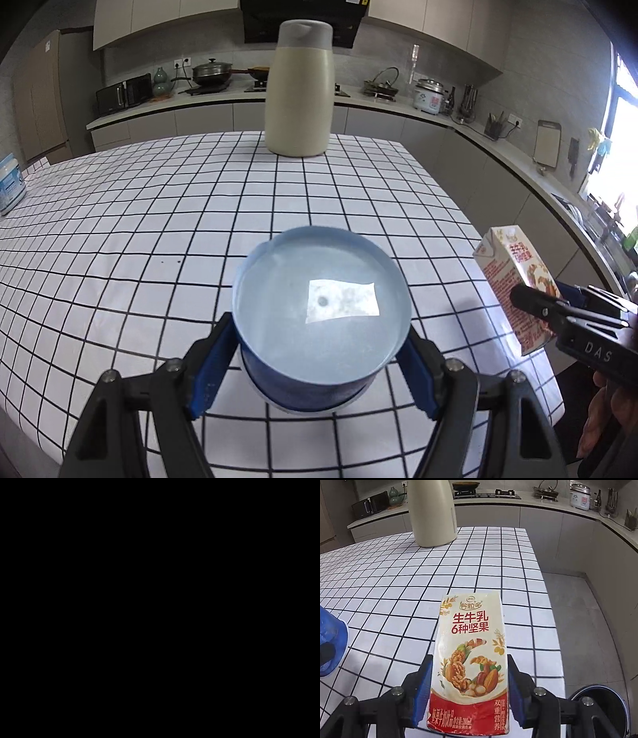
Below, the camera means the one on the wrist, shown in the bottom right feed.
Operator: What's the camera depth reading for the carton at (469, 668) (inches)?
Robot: Approximately 3.9 in.
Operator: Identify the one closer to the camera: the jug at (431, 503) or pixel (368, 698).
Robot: Pixel (368, 698).
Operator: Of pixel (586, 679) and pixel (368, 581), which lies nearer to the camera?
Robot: Pixel (368, 581).
